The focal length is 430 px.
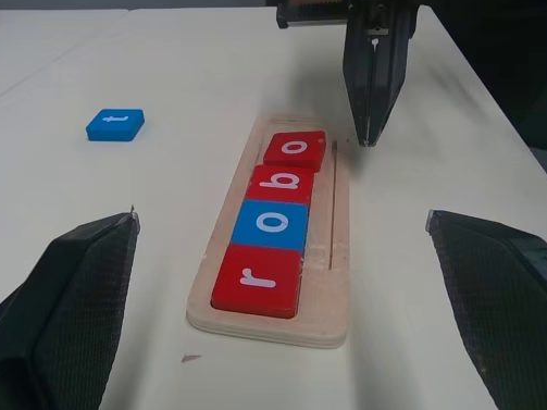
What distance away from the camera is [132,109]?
0.313m

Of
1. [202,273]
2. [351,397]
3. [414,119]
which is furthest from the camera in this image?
[414,119]

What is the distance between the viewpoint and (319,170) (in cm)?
25.1

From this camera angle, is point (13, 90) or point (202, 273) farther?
point (13, 90)

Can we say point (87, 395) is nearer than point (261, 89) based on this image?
Yes

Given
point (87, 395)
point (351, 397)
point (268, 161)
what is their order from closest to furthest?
point (87, 395) → point (351, 397) → point (268, 161)

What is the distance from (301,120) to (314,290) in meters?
0.160

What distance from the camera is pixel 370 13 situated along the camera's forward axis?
0.221 m

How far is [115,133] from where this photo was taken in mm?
291

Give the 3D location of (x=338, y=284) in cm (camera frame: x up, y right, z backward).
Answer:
(-3.3, 2.7, -18.3)

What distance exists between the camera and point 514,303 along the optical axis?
0.246 ft

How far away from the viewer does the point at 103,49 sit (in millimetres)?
460

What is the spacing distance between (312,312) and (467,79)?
0.292 meters

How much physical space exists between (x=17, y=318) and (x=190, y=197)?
0.182 metres

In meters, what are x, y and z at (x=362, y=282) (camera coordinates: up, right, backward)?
(-0.034, 0.039, -0.192)

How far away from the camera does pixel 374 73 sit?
22.5 cm

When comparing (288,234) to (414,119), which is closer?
(288,234)

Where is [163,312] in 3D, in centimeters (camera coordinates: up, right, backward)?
(-4.5, -4.5, -17.9)

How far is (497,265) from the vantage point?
8.0 cm

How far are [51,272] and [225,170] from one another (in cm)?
19.8

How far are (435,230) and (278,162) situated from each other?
0.152 m

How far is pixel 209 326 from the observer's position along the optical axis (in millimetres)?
170
